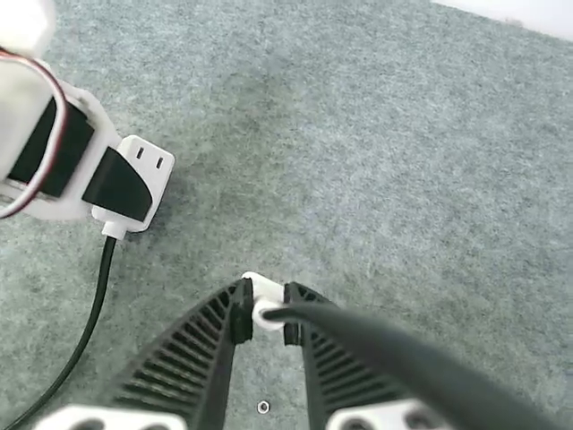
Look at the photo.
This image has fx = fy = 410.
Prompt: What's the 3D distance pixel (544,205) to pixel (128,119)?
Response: ~26.5 centimeters

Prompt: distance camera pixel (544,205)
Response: ~24.3 centimeters

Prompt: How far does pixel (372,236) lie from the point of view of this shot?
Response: ~23.3 centimeters

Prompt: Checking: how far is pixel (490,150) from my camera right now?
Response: ~25.8 centimeters

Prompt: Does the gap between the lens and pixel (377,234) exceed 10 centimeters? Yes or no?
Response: Yes

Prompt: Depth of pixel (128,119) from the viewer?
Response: ~26.8 centimeters

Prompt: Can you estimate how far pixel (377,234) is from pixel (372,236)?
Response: ~0.3 centimeters

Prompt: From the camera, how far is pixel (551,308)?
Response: ~21.8 centimeters

